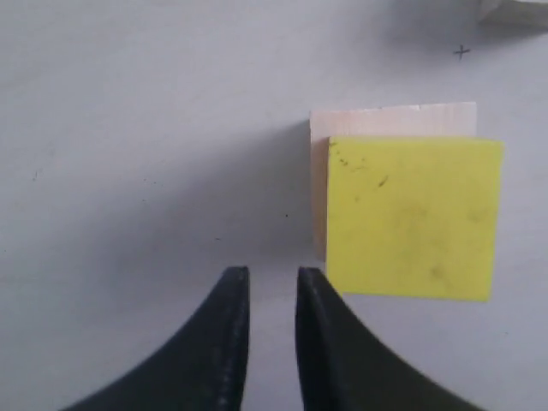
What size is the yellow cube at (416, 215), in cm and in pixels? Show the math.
Physical size ≈ 6.2 cm
Edges: (328, 211), (496, 220)
Apparent size = sqrt((496 - 328)^2 + (220 - 211)^2) = 168 px
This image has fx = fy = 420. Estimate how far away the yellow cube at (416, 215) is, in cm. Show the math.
Depth = focal length * physical size / apparent size = 420 * 6.2 / 168 = 15.5 cm
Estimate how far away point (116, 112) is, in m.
0.31
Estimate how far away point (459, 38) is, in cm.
27.3
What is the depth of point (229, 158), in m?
0.30
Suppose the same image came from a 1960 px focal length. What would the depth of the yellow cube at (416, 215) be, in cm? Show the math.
Depth = focal length * physical size / apparent size = 1960 * 6.2 / 168 = 72.3 cm
